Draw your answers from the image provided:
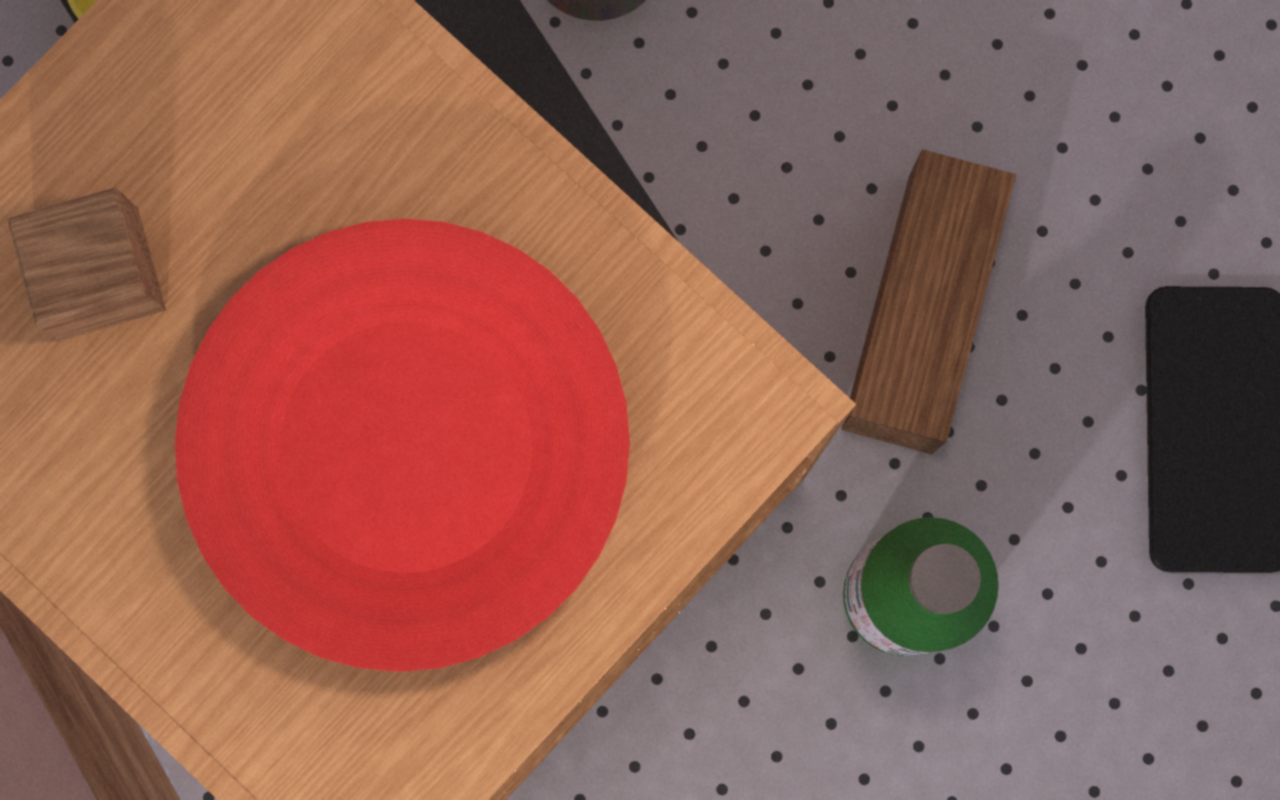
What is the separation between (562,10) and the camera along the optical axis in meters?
1.255

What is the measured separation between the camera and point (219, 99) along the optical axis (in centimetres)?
92.7

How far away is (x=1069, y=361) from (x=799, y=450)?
14.53 inches

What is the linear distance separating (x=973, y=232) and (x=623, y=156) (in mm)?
191

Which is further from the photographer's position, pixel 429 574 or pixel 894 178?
pixel 894 178

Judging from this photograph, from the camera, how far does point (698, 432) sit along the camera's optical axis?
0.910 metres

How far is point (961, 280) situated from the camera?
46.47 inches

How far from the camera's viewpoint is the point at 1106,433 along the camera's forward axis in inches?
48.61

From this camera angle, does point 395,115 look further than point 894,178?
No

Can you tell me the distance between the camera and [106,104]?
92.7 centimetres

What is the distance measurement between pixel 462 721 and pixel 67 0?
52.6 cm

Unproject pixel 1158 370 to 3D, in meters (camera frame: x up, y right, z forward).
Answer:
(0.015, 0.264, 1.230)

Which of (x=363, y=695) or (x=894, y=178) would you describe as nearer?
(x=363, y=695)

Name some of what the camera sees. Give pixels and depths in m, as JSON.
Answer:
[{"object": "cube", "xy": [86, 264], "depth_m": 0.878}, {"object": "plate", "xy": [402, 445], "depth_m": 0.906}]

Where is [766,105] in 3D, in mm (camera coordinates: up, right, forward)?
(153, 66, 1256)

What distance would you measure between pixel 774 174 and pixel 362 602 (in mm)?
442

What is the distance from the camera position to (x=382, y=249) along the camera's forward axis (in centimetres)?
90.3

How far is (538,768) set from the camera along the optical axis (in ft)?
3.990
